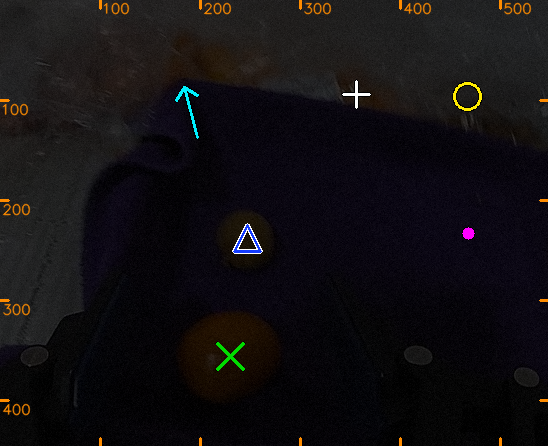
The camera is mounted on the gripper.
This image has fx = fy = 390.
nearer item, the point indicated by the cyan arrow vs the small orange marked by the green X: The small orange marked by the green X
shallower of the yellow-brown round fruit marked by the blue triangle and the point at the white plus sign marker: The yellow-brown round fruit marked by the blue triangle
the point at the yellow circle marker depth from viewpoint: 271 mm
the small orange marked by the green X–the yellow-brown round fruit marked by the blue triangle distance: 60 mm
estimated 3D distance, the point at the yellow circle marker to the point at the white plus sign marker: 96 mm
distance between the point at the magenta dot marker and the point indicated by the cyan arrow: 198 mm
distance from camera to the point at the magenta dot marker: 230 mm
